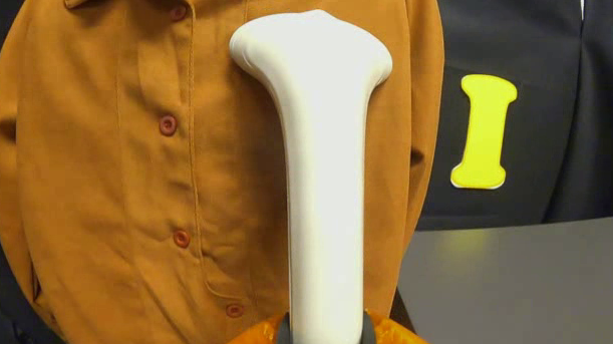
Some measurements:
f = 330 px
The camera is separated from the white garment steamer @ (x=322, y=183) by 0.128 m.
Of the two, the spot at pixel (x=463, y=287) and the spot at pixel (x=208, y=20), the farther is the spot at pixel (x=463, y=287).
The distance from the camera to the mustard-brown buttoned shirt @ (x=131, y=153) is 0.219 m.
